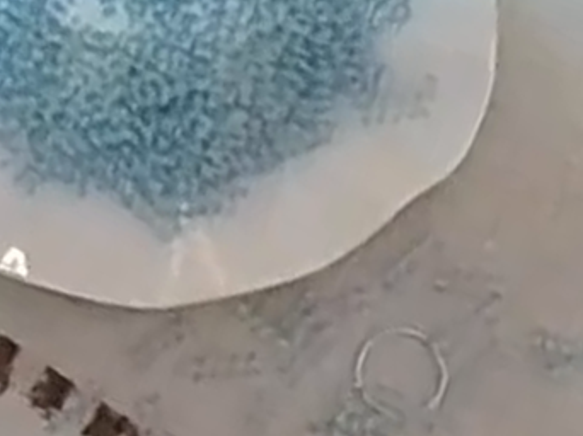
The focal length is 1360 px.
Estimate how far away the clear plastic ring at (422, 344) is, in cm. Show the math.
Endpoints: (352, 371), (449, 371)
Actual span ≈ 2.6 cm
Span in the image = 449 - 352 = 97 px
Depth = focal length * actual span / span in the image = 1360 * 2.6 / 97 = 36.5 cm
